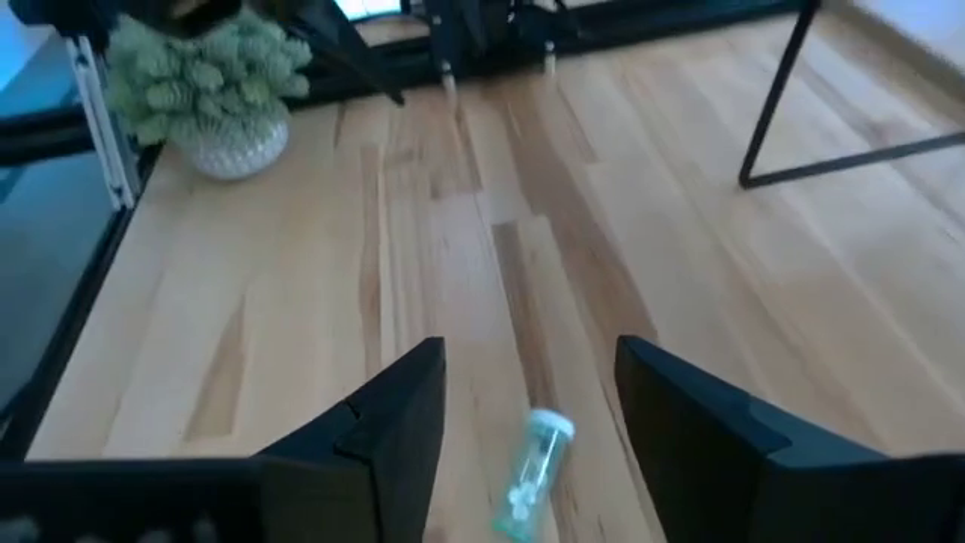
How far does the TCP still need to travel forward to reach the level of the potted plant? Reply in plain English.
About 0.296 m along the axis.
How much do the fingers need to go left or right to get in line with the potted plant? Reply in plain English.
About 0.233 m to the left, I think.
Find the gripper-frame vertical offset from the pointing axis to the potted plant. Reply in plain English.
About 0.056 m up.
